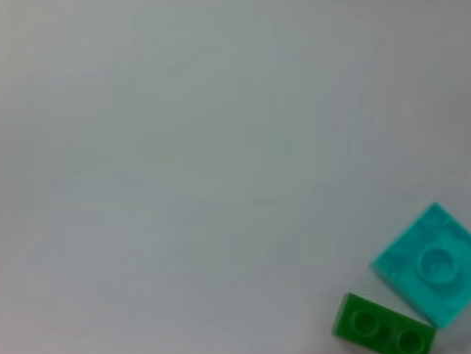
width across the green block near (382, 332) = 15 millimetres
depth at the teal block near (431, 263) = 215 millimetres
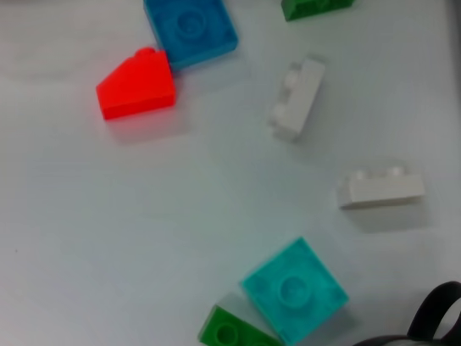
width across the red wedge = 32 millimetres
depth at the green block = 207 millimetres
